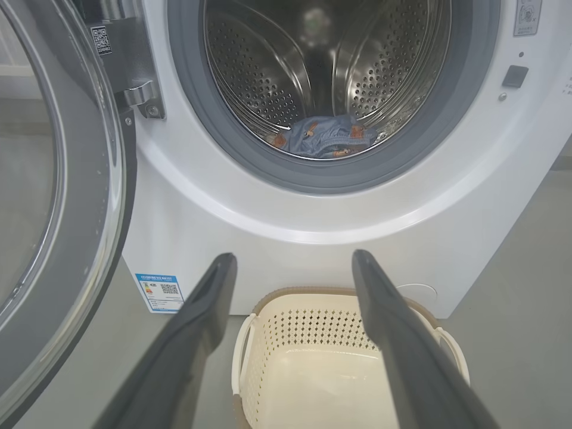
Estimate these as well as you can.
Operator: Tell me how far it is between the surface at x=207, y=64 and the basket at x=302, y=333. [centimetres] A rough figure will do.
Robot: distance from the surface at x=207, y=64 to the basket at x=302, y=333 is roughly 44 cm
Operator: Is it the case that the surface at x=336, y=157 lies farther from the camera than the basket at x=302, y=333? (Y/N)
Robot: N
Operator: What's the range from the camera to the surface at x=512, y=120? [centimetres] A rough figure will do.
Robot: The distance from the camera to the surface at x=512, y=120 comes out to 32 cm.
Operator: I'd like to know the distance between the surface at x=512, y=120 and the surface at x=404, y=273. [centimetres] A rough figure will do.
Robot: The distance from the surface at x=512, y=120 to the surface at x=404, y=273 is 27 cm.
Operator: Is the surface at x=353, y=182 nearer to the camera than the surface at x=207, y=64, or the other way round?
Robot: From the camera's viewpoint, the closer of the surface at x=207, y=64 and the surface at x=353, y=182 is the surface at x=207, y=64.
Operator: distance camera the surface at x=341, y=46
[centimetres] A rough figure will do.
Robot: The picture puts the surface at x=341, y=46 at a depth of 56 cm.
